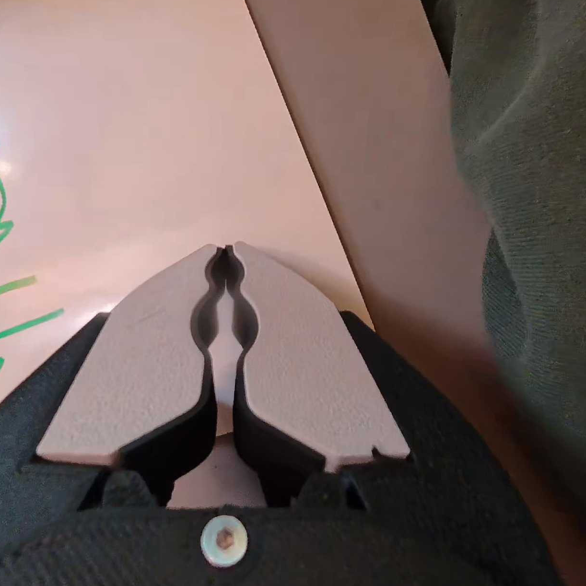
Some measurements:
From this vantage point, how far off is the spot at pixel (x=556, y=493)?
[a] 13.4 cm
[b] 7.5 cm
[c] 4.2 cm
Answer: [a] 13.4 cm
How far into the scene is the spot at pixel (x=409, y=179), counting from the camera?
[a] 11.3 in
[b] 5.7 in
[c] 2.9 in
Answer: [b] 5.7 in
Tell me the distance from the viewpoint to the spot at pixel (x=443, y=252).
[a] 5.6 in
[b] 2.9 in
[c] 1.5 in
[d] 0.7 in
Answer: [a] 5.6 in
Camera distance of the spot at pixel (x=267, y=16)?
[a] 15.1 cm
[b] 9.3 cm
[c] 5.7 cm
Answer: [a] 15.1 cm
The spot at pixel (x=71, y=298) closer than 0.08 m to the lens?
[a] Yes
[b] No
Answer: [b] No
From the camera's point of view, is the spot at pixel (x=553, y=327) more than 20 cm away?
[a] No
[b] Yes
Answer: [a] No
